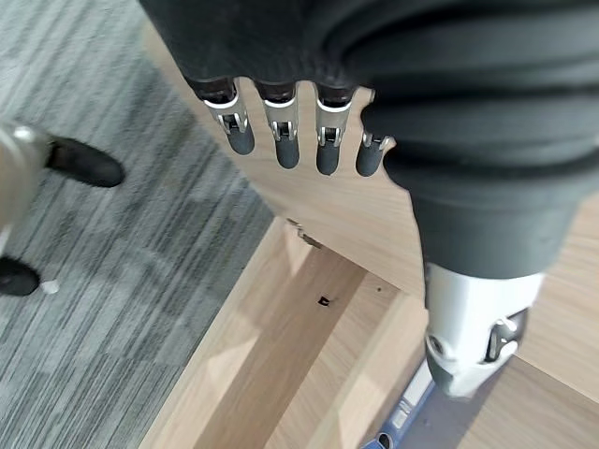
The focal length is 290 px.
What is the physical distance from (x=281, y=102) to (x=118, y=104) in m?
0.56

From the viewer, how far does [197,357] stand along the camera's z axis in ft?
2.38

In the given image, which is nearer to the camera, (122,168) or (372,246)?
(372,246)

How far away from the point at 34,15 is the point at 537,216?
28.09 inches

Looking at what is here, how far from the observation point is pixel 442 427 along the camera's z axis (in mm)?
476

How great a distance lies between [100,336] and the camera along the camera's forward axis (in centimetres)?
64.2

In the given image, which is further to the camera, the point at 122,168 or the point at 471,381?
the point at 122,168

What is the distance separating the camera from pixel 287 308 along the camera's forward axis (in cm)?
77.9

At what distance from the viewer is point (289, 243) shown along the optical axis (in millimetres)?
721

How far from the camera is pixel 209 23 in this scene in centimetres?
6.6

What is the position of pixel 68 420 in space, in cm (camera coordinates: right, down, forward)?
(-53.3, 40.5, 65.7)

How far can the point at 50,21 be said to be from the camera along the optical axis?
467 millimetres

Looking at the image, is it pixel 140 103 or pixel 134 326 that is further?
pixel 134 326

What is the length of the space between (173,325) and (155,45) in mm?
594

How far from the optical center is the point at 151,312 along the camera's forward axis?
2.231 feet

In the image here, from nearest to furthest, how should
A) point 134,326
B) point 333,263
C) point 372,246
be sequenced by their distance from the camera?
1. point 372,246
2. point 134,326
3. point 333,263

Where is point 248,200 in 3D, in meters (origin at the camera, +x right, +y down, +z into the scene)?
(-0.141, -0.097, 0.717)

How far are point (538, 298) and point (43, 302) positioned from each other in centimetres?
76.9

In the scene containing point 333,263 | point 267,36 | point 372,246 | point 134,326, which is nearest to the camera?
point 267,36

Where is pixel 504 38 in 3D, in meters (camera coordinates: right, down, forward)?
(0.026, -0.027, 0.039)

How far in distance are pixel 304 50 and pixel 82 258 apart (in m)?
0.69

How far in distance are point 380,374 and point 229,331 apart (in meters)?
0.42

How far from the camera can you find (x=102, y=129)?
54.2 centimetres
